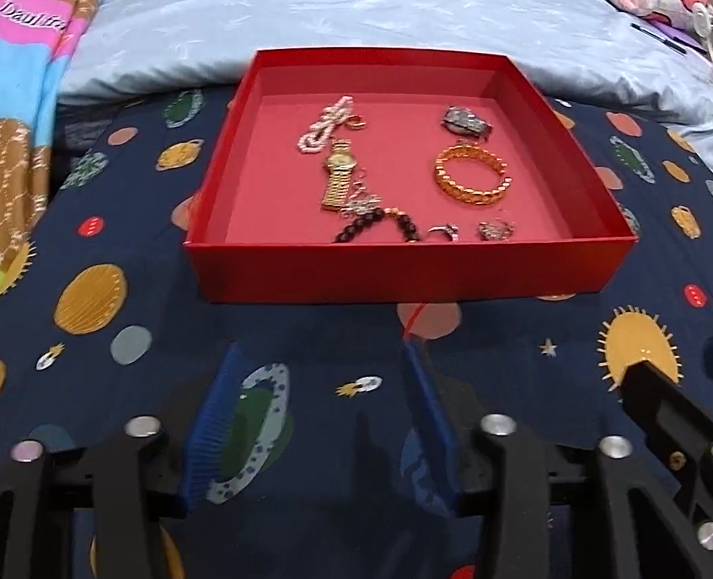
Estimate the distance between the camera and the surface at column 267, row 75.
0.335 metres
Give an estimate of the distance between the planet-print bedspread near column 118, row 340 and the surface at column 267, row 75.
0.267 metres
Of the surface at column 353, row 467 and the planet-print bedspread near column 118, row 340, which sits deeper in the scene?
the planet-print bedspread near column 118, row 340
Give me the range from the camera to the surface at column 559, row 196.
0.273 metres
Relative to the camera, is the surface at column 398, row 39 nearer than the surface at column 235, row 129? Reply YES or NO.
NO
How far off is the surface at column 245, row 25 from whoever took this picture?
0.386 metres
How far back from the lens is the surface at column 583, row 227?
0.245 metres
From the surface at column 398, row 39, how far is the surface at column 559, row 196?
0.238 metres
